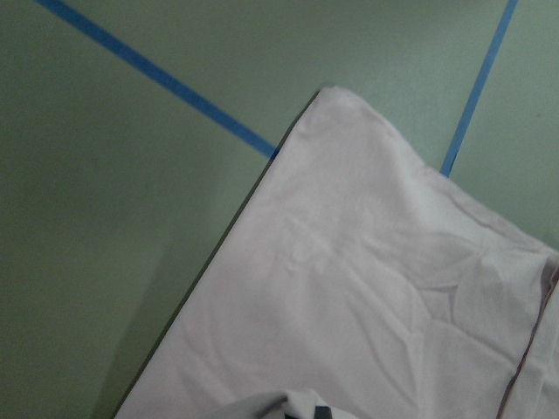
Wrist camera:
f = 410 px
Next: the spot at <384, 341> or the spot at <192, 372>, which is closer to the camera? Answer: spot at <192, 372>
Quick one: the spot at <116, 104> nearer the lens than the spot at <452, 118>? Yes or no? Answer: yes
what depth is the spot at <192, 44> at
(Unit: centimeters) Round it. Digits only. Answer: 29
